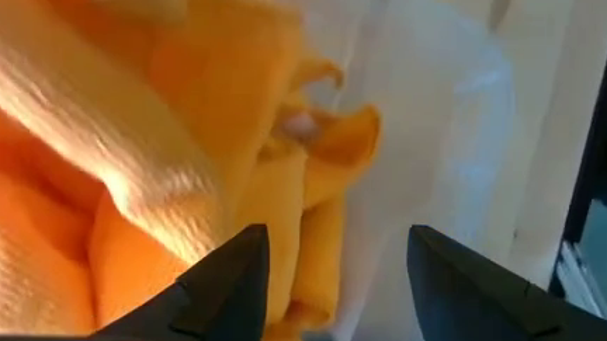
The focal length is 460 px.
Can you tell how far the surface at (44,48) is from the camera? -> 0.137 metres
Please report the distance between the lens and the surface at (170,293). -> 0.069 metres
I need to know: is the surface at (240,324) over 0.03 metres from the camera? -> yes
Which has the larger distance to the camera, the surface at (523,268) or the surface at (243,315)? -> the surface at (523,268)
Estimate depth: the surface at (475,167). -> 0.360 metres
How much distance separates the camera from the surface at (193,23)? -> 0.188 metres
